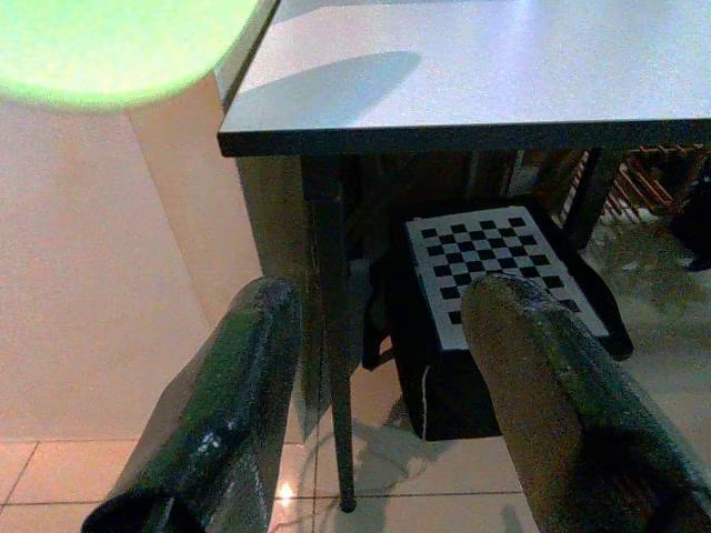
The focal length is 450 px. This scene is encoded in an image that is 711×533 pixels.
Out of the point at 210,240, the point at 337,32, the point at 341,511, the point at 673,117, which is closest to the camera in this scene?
the point at 673,117

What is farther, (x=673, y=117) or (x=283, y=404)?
(x=673, y=117)

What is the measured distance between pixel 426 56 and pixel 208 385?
34.6cm

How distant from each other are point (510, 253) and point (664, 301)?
48.0 centimetres

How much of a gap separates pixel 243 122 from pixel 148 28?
0.360ft

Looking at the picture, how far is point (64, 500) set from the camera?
31.86 inches

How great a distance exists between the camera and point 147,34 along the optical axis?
0.573 feet

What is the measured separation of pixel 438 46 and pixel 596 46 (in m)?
0.121

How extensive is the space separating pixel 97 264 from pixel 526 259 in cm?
71.6

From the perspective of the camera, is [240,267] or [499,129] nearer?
[499,129]

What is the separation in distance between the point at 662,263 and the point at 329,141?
1190 millimetres

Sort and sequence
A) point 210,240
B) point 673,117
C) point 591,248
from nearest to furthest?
point 673,117 → point 210,240 → point 591,248

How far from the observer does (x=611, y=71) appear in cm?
31.1

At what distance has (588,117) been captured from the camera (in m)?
0.267

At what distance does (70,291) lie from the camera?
581mm

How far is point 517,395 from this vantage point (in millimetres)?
81

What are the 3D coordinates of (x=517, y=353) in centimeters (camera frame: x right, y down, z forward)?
(2.9, 1.6, 8.0)

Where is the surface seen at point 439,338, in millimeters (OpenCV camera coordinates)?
(141, 128, 745)

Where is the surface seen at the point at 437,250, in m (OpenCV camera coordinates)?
(0.166, -0.022, 0.901)

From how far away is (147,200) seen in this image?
1.557ft

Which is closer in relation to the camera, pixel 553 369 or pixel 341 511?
pixel 553 369

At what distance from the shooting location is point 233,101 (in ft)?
1.012

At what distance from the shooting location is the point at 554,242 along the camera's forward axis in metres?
0.885
